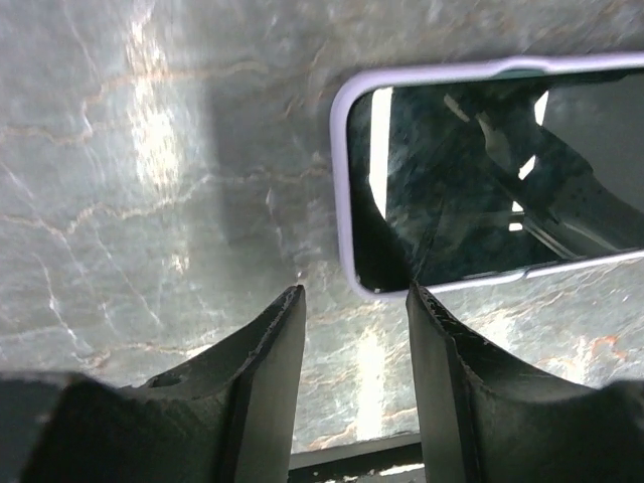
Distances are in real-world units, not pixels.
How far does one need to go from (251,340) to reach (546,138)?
0.374 ft

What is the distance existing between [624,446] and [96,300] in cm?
15.3

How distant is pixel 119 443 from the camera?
41 mm

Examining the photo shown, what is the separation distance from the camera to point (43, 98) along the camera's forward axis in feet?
0.401

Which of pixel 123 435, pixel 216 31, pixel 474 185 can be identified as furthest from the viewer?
pixel 474 185

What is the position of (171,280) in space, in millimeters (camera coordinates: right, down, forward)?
(-50, 13, 150)

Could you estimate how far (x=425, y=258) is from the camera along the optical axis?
150mm

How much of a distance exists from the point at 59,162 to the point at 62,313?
0.168 feet

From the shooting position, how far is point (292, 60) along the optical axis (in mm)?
126

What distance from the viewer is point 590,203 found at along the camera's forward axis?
151 millimetres

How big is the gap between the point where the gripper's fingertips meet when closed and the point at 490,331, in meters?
0.072

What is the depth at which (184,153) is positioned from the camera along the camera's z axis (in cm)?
13.3

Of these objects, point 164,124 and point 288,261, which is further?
point 288,261

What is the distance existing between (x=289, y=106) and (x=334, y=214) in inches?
1.52

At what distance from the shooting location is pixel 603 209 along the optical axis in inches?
6.01

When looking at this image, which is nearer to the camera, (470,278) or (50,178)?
(50,178)

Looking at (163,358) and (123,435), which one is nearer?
(123,435)

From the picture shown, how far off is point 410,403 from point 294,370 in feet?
0.318

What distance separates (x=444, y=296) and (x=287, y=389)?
87 mm

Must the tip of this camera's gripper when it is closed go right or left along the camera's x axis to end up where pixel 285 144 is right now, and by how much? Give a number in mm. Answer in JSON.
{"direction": "left", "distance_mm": 23}

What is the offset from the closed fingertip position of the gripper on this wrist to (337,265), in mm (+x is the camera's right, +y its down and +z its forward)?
(-6, -10, 9)

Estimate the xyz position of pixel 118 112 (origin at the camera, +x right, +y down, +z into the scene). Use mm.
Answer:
(-56, -36, 126)

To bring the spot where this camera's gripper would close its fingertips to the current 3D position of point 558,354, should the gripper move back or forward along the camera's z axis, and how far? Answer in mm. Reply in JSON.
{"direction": "forward", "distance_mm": 46}

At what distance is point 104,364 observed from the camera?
16.1cm

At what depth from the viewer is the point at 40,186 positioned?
0.132 m

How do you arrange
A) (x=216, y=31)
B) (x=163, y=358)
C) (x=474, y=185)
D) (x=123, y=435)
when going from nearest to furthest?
(x=123, y=435)
(x=216, y=31)
(x=474, y=185)
(x=163, y=358)

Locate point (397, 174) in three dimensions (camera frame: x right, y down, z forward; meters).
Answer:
(0.024, -0.021, 0.136)
